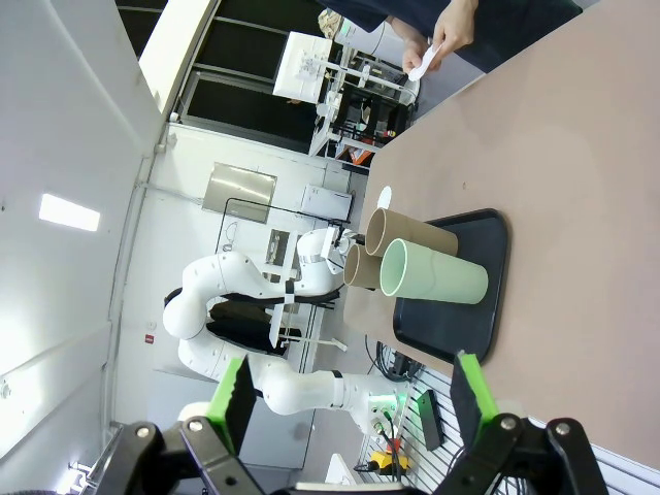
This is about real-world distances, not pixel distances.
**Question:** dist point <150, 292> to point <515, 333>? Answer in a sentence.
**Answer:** It's about 168.4 inches.

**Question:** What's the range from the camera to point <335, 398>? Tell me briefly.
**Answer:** Depth: 38.9 inches.

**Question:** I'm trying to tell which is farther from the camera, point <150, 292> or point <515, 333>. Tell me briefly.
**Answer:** point <150, 292>

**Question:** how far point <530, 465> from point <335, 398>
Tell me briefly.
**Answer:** About 38.1 inches apart.

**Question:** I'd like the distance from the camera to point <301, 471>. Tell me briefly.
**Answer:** 160.8 inches.

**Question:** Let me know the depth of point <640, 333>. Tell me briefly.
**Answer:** About 11.2 inches from the camera.

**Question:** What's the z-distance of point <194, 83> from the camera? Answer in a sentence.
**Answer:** The camera is 171.6 inches from point <194, 83>.

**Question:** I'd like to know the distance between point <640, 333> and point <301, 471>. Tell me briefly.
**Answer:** About 183.5 inches apart.

